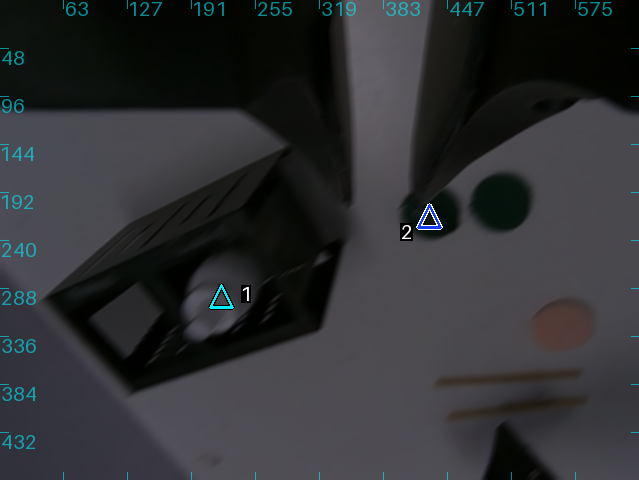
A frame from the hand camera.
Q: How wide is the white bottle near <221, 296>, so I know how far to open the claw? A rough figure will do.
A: 5 cm
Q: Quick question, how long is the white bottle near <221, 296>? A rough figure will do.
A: 6 cm
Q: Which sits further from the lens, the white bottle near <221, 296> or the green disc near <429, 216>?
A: the green disc
